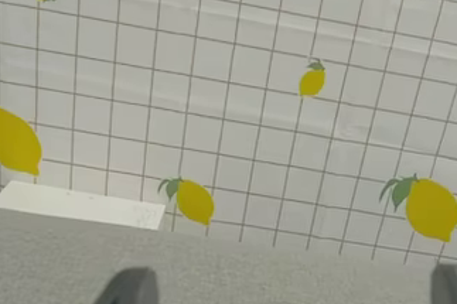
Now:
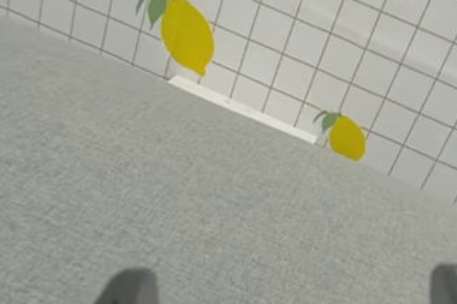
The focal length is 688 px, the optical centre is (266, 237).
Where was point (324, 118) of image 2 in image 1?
[167, 186]
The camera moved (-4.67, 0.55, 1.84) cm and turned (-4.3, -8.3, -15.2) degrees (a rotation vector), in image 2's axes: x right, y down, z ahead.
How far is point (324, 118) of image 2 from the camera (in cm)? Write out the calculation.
In image 1: (167, 186)
Lens distortion: small
Corrected for the turn = (167, 186) rotated by (4.3, 8.3, 15.2) degrees = (289, 124)
Disparity in x = 289 - 324 = -35 px
Pixels from centre = 289 - 266 = 23 px
Depth = (focal length * move right - pixels from centre * move ahead) / disparity = (688 * (-4.67) - 23 * 1.84) / (-35) = (-3212.96 - 42.32) / (-35) = -3255.28 / (-35) = 93.0 cm
